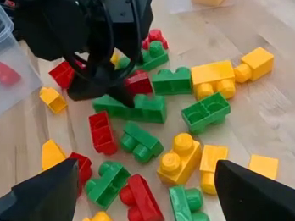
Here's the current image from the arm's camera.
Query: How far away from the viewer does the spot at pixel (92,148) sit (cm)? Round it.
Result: approx. 45 cm
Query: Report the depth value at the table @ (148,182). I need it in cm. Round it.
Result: approx. 39 cm
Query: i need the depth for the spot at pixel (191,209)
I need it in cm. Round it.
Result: approx. 34 cm
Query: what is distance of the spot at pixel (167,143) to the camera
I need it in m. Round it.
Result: approx. 0.42 m
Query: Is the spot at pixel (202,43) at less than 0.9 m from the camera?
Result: yes
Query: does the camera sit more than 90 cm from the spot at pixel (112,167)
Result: no
